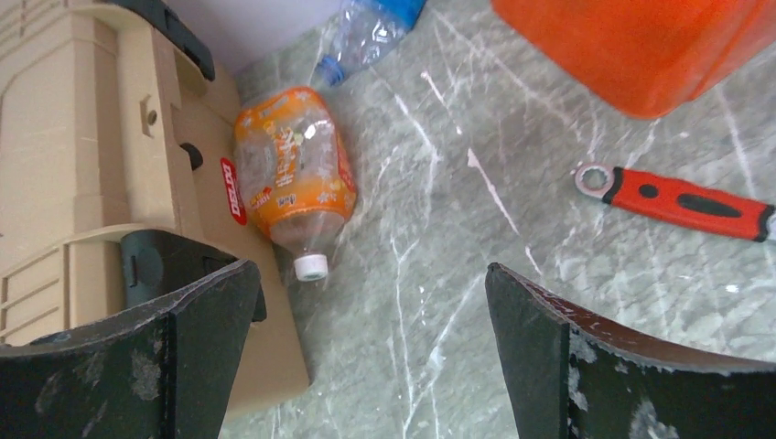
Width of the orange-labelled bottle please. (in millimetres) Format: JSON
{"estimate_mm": 108}
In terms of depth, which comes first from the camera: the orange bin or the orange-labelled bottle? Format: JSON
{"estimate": "orange bin"}
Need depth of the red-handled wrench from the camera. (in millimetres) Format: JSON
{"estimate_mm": 304}
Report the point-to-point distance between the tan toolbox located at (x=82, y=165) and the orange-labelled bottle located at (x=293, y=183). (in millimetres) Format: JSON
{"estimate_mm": 159}
